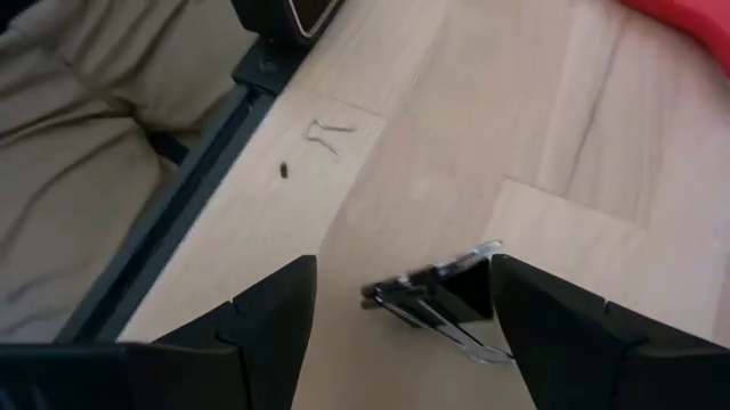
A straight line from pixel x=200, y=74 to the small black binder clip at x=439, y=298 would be 0.457 m long.
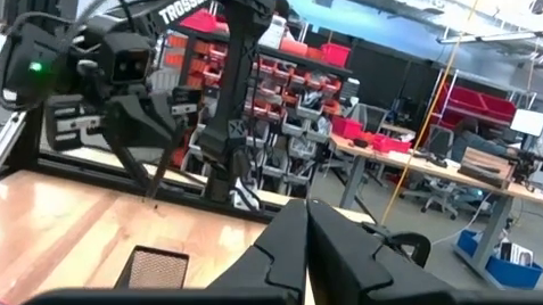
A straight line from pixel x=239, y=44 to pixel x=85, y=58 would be 0.272 m long.
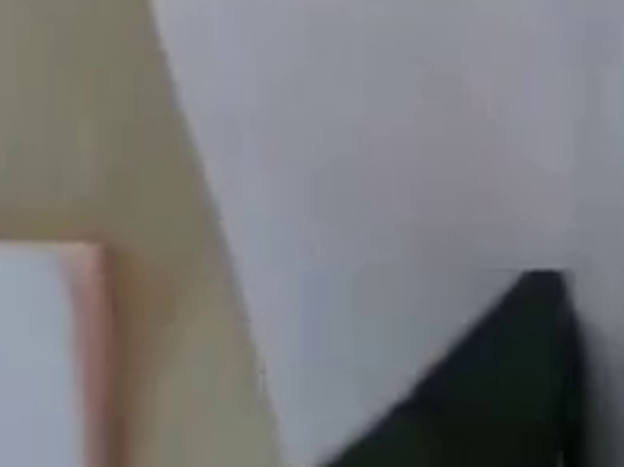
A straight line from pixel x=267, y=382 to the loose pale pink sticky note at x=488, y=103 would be 0.043 m long.
